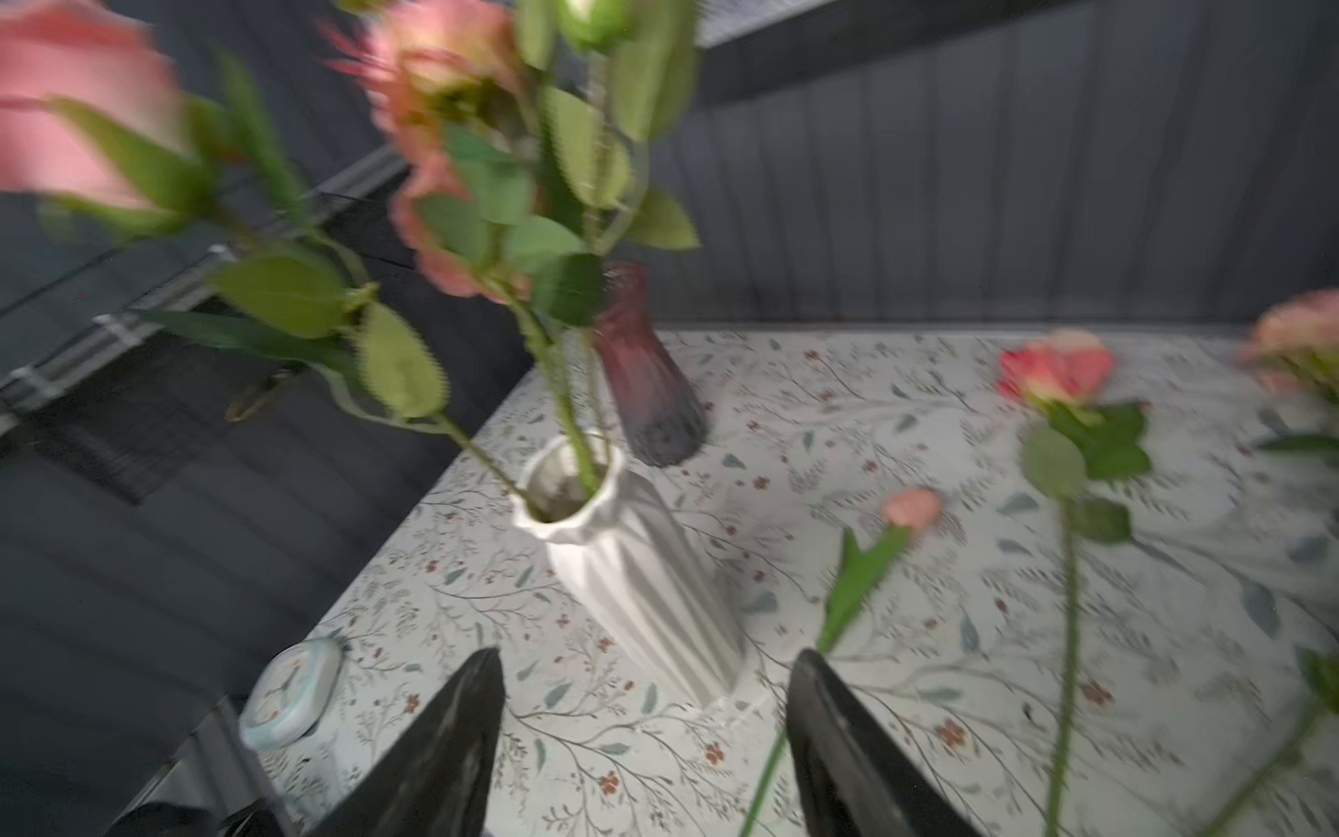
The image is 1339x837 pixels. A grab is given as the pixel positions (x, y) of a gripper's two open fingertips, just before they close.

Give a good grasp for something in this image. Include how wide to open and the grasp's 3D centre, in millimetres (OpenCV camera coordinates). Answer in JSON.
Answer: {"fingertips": [[1014, 448], [1155, 443]], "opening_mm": 90, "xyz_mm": [367, 31, 394]}

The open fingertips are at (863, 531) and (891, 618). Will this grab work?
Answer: Yes

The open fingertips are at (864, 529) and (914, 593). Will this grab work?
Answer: Yes

